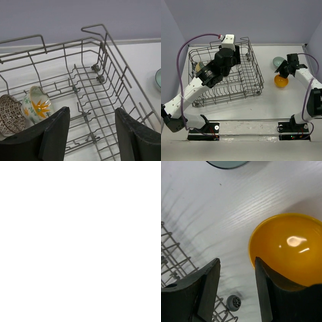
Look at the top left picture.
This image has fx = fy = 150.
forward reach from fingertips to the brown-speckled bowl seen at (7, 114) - 153 mm.
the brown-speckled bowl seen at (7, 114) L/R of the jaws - Left.
